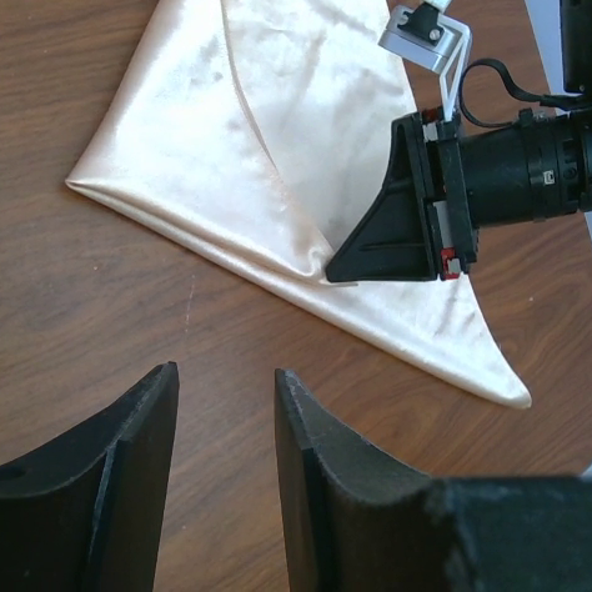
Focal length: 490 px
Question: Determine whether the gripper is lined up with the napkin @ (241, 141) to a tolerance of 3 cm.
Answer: No

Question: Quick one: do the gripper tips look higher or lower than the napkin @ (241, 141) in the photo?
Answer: Lower

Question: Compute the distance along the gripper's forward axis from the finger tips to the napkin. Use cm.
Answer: ~24.6 cm

